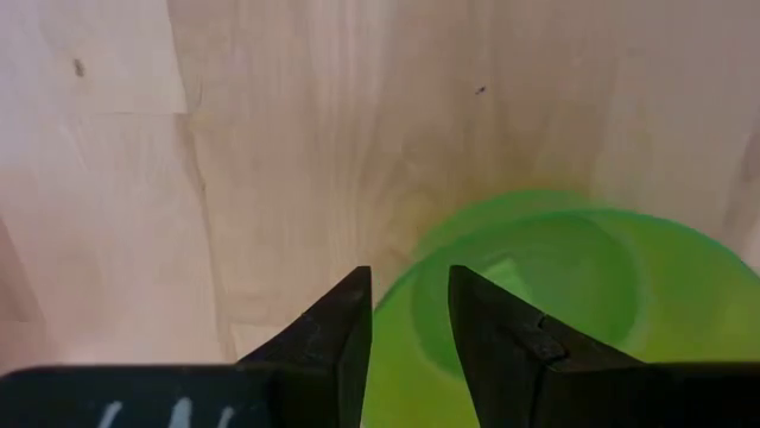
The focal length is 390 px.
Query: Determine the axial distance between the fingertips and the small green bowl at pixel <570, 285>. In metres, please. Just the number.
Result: 0.024
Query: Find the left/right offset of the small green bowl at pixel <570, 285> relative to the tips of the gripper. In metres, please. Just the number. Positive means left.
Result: -0.057
